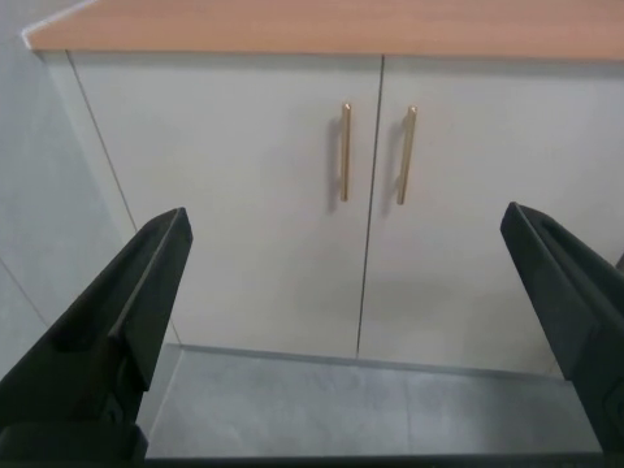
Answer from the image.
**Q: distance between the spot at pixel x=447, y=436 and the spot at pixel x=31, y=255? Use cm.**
87.9cm.

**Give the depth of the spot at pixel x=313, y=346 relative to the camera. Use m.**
0.947m.

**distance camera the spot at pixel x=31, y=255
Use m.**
0.544m.

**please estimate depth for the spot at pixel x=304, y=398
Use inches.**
39.6in.

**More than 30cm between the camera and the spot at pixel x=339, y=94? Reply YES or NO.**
YES.

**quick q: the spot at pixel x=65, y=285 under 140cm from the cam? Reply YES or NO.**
YES.

